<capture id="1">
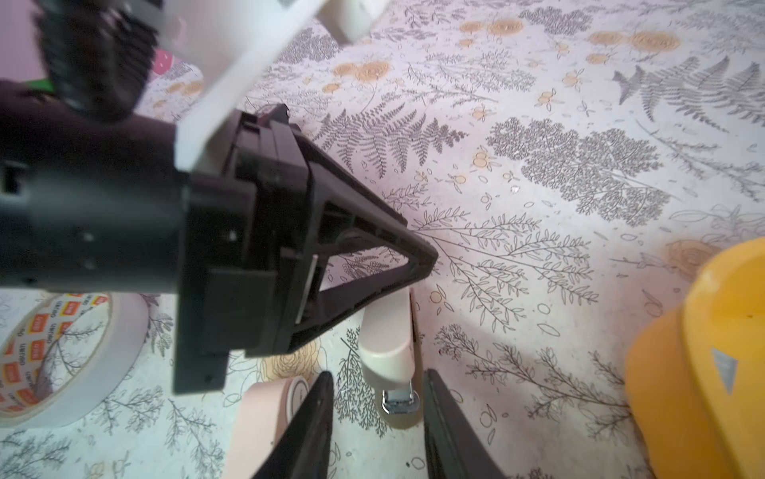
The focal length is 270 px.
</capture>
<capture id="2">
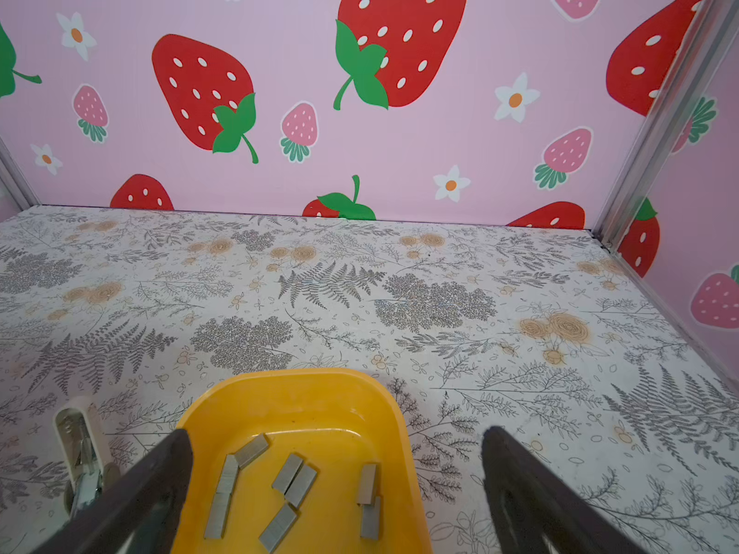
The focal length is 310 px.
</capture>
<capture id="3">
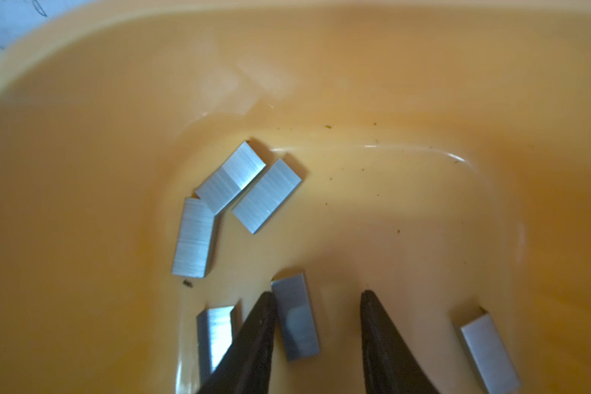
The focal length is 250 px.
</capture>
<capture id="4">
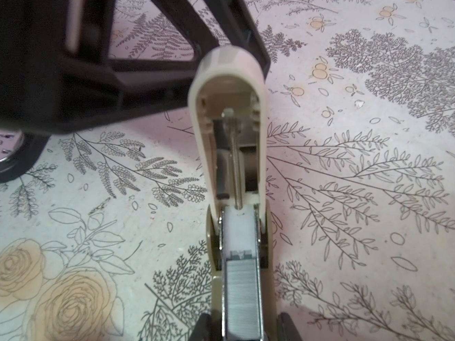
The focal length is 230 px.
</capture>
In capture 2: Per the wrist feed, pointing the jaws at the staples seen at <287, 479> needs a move down.
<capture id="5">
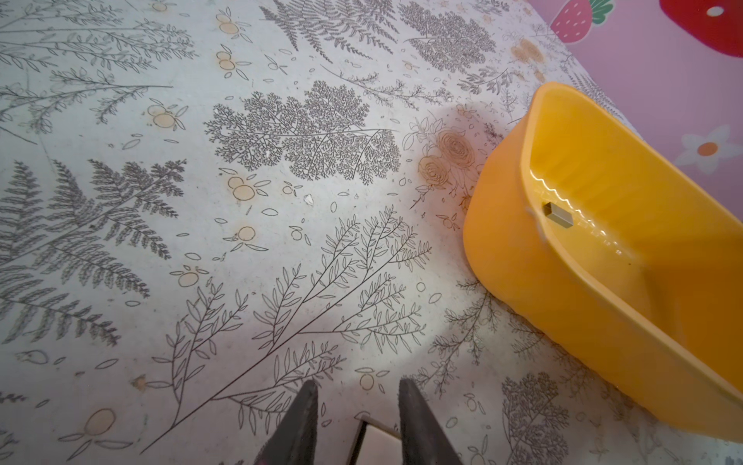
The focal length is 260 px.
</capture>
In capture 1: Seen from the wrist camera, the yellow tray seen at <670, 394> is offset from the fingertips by 0.103 m to the right.
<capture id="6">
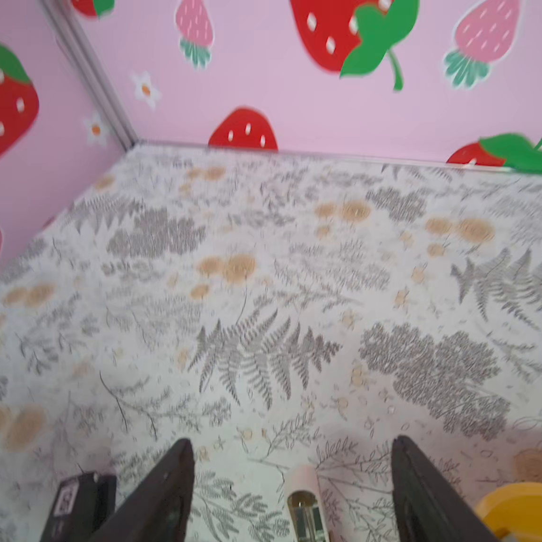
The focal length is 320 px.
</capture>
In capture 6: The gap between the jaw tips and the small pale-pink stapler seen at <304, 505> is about 0.125 m.
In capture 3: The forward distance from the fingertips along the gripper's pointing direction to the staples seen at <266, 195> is 0.020 m.
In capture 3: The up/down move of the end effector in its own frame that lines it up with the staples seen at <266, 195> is 0.033 m up.
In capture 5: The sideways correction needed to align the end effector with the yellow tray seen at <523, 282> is 0.092 m to the right.
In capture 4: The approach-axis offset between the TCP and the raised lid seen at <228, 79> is 0.016 m.
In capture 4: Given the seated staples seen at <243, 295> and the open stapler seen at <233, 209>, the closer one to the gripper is the seated staples.
